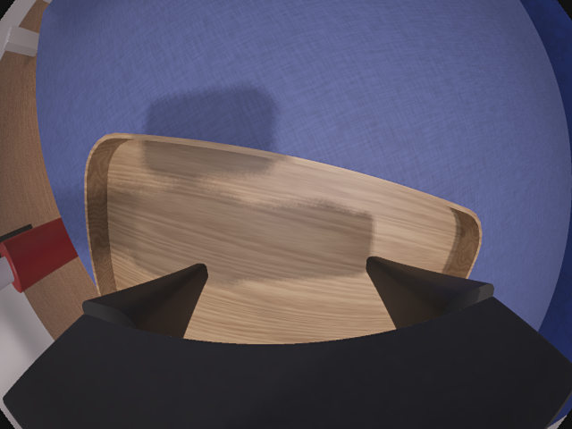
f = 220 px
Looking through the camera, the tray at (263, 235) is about 0.12 m away.
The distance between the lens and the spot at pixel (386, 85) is 0.10 m.
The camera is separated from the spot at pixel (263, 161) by 0.11 m.
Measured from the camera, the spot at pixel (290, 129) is 0.11 m away.
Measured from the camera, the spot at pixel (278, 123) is 0.10 m away.
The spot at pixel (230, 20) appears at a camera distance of 0.09 m.
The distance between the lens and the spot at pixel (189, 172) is 0.11 m.
